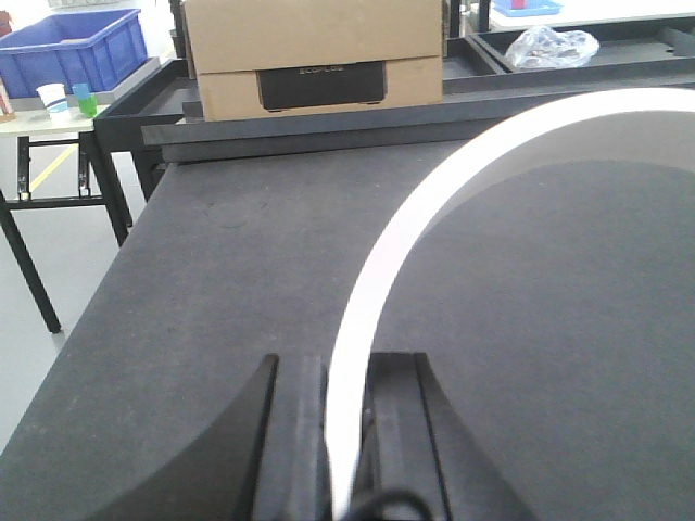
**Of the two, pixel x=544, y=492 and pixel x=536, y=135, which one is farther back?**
Pixel x=544, y=492 is the farther one.

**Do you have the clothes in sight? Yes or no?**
No.

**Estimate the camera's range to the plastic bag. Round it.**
Roughly 69 inches from the viewpoint.

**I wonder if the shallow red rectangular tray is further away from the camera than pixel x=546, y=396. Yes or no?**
No shallow red rectangular tray in view, so I can't say.

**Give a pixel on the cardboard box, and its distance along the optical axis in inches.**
x=314, y=45, 39 inches

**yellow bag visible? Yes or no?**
No.

